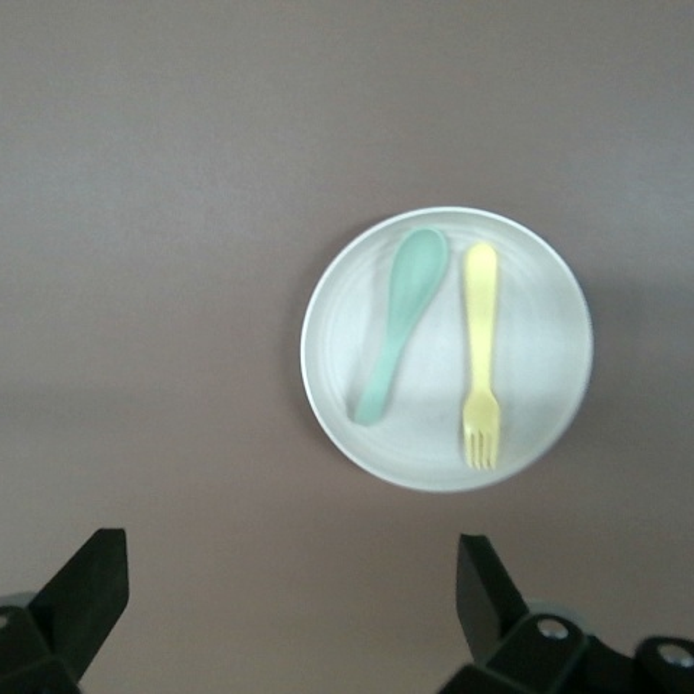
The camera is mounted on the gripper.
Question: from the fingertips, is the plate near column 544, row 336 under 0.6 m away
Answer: Yes

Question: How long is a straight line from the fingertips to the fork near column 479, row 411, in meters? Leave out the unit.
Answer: 0.272

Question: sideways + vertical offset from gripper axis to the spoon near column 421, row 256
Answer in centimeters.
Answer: right by 7.4, up by 10.9

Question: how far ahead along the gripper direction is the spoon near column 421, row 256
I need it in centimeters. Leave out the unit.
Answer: 23.4

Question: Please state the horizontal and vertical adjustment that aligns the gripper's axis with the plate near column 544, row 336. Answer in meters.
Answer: right by 0.164, up by 0.054

